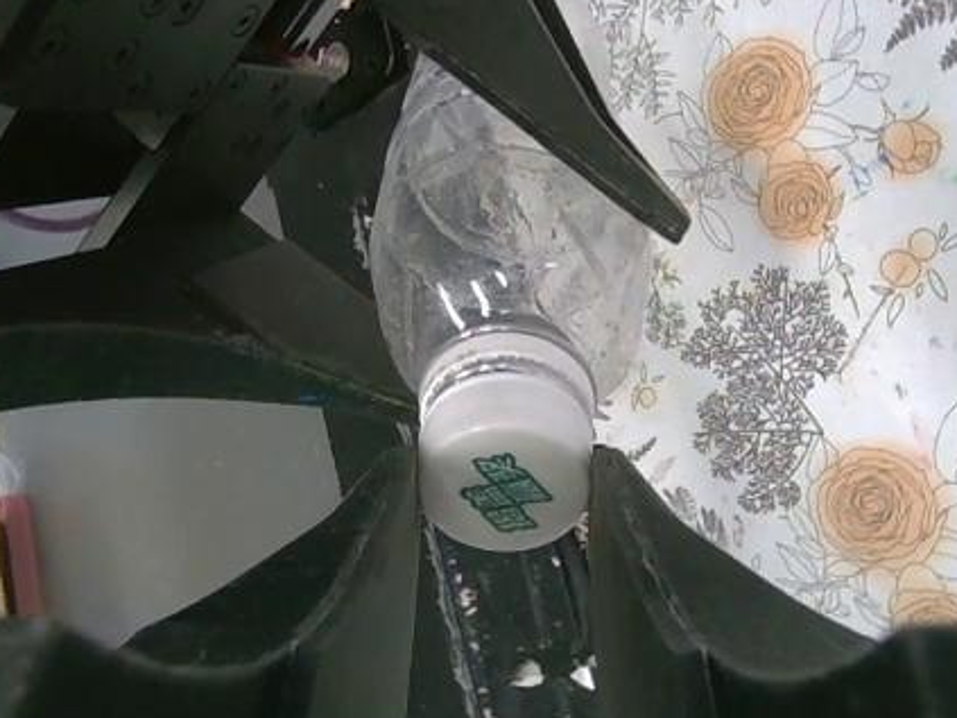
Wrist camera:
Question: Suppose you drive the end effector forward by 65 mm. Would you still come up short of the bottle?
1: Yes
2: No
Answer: 2

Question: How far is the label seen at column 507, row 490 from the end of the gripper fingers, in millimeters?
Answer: 6 mm

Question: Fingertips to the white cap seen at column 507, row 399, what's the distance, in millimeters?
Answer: 13 mm

